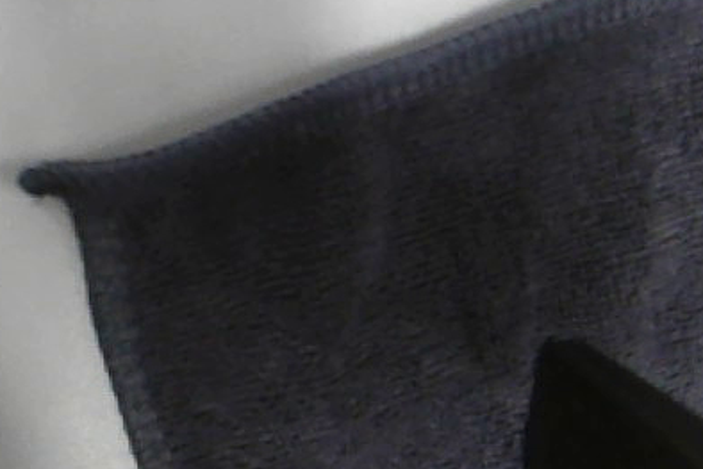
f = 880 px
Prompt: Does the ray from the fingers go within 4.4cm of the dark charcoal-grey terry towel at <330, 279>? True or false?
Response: True

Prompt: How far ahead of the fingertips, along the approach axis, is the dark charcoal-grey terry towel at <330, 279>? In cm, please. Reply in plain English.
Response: To be level with the dark charcoal-grey terry towel at <330, 279>, the gripper must still advance 1.3cm.

